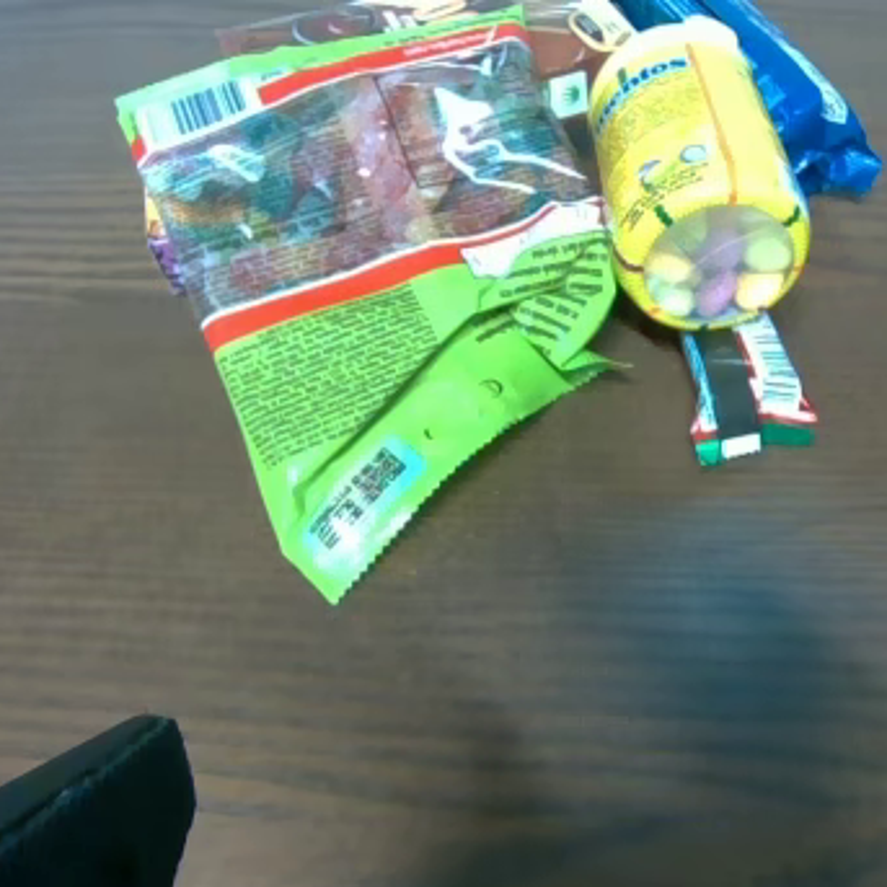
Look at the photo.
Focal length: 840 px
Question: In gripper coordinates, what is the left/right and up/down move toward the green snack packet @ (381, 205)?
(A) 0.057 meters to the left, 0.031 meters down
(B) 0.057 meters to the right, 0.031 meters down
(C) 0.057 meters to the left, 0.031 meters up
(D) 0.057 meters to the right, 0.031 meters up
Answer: C

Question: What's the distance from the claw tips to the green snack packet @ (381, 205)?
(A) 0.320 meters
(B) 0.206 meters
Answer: B

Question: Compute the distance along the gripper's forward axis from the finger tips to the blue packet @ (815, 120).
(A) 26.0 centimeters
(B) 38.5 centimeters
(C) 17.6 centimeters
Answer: A

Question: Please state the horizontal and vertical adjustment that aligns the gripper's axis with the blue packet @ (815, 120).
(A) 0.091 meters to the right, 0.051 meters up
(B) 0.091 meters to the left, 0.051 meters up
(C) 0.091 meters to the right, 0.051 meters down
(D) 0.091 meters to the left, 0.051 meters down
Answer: A

